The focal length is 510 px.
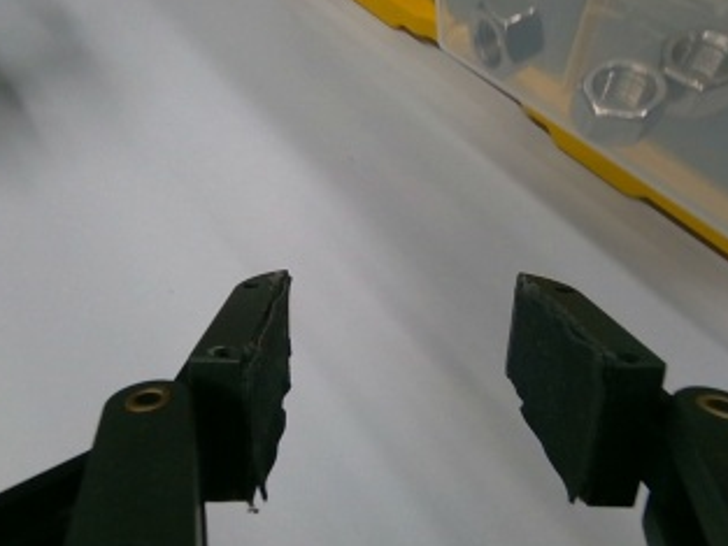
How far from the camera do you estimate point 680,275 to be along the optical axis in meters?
0.239

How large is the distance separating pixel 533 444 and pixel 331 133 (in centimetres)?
20.4

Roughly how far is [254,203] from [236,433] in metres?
0.230

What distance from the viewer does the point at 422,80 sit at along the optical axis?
1.041ft

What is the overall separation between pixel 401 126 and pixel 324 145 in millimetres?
47

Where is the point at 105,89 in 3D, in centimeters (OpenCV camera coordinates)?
(-18.5, -13.2, 35.5)

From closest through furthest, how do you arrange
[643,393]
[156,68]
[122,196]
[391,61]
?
[643,393] → [122,196] → [391,61] → [156,68]

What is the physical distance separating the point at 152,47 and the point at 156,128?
0.282 feet

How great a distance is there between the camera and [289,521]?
211 mm

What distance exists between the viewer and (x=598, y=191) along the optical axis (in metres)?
0.266

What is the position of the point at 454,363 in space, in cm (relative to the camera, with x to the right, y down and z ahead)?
(4.1, 4.2, 23.3)

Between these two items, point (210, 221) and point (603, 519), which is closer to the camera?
point (603, 519)

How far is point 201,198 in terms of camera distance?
0.975ft

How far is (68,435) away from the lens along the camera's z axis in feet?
0.791

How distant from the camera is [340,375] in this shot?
23.8 centimetres

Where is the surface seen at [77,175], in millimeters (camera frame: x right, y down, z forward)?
(-185, -63, 319)

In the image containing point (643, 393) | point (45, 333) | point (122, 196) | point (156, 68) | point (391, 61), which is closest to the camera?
point (643, 393)

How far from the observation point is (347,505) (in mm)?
212

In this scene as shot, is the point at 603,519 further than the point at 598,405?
Yes

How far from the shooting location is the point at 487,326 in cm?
23.9

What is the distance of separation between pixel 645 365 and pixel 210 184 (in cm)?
27.4

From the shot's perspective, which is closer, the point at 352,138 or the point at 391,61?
the point at 352,138

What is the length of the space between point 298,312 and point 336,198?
0.231 ft
